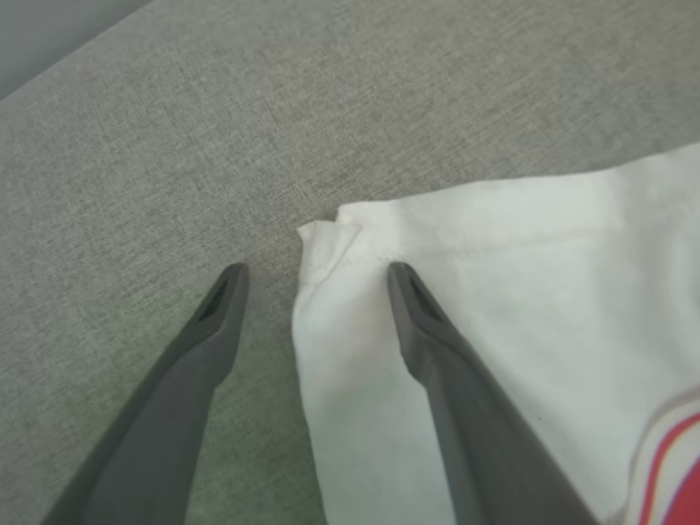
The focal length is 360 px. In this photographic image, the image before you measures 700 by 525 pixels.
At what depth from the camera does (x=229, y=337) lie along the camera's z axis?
83 millimetres

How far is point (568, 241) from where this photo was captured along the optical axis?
0.344ft

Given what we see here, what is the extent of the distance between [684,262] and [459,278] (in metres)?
0.06

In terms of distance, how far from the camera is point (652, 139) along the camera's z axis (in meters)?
0.12

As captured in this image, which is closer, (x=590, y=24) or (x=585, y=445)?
(x=585, y=445)

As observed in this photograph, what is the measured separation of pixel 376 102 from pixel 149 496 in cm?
11.5

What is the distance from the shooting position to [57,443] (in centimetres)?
9.4

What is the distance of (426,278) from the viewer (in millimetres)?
100

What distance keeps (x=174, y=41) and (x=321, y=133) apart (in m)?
0.07

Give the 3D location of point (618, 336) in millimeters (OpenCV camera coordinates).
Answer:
(71, 19, 102)

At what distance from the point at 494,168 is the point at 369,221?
0.136 ft

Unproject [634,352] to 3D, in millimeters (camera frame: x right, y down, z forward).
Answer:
(74, 24, 101)

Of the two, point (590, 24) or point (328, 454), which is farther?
point (590, 24)

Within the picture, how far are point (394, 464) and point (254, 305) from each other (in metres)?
0.06

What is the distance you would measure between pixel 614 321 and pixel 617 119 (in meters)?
0.06

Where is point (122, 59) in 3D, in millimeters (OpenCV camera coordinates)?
(-82, -73, 114)

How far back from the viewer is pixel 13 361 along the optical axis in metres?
0.10

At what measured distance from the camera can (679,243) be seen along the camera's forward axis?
104 millimetres

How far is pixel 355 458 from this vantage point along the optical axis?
95 millimetres

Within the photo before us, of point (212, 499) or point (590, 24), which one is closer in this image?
point (212, 499)

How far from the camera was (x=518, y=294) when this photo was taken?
101mm
